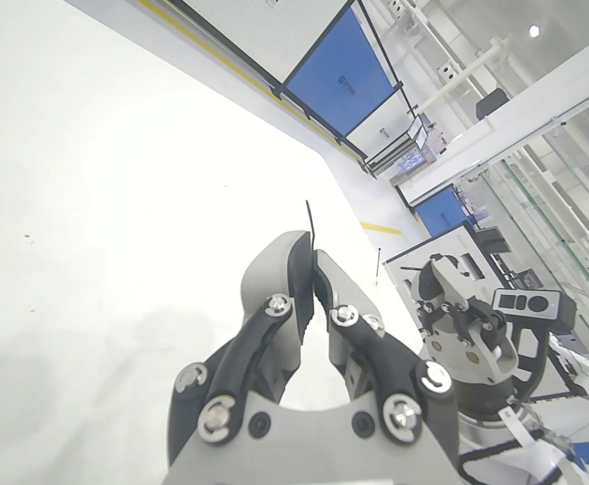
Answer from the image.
**Is it the case that point (58, 430) lies farther from the camera than point (162, 413)? Write 1 for yes and 0 for no.**
0

**Report the depth value at point (450, 197). Tell me briefly.**
The camera's distance to point (450, 197) comes out to 363 cm.

**Which of point (411, 392) and point (503, 96) is the camera farther from? Answer in a sentence.**
Between point (411, 392) and point (503, 96), the one lying at greater depth is point (503, 96).

**If I'm looking through this camera, how far away is point (367, 160)? Tell me briefly.**
The camera sees point (367, 160) at a depth of 380 cm.

**what depth is point (480, 207) at
Tell me briefly.**
The distance from the camera to point (480, 207) is 399 cm.

